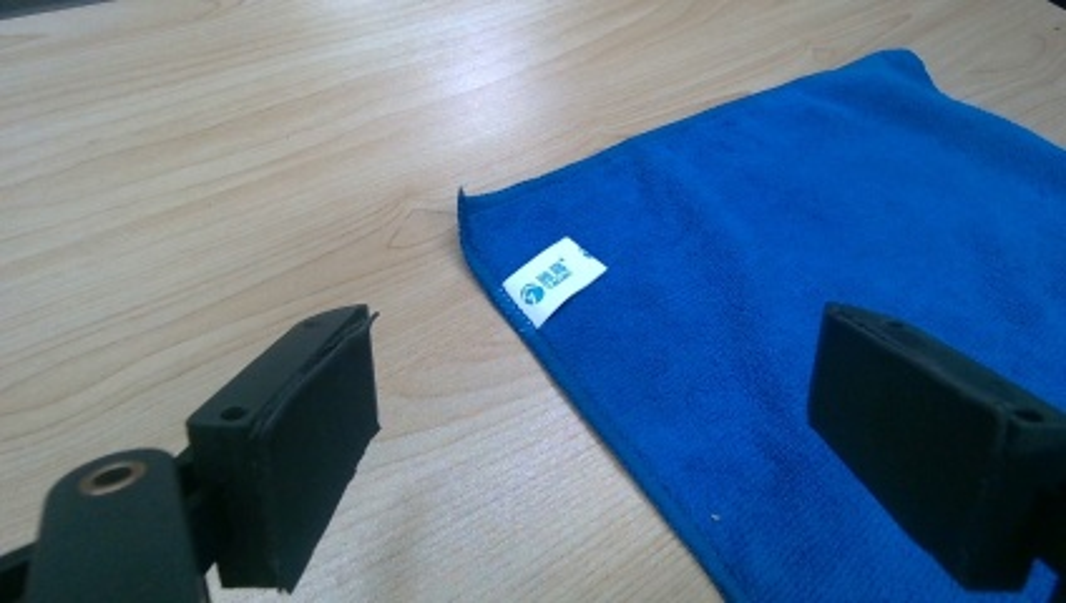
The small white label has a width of 0.020 metres.
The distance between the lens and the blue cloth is 0.246 metres.
